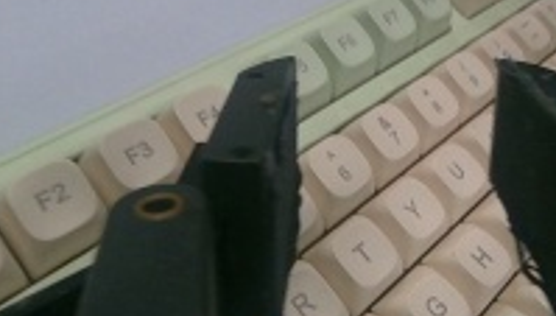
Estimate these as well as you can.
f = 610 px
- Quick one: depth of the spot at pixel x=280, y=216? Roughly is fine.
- 3 inches from the camera.
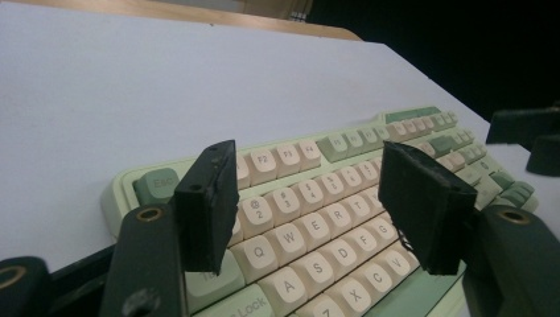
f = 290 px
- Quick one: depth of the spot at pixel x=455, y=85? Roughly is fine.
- 35 inches from the camera.
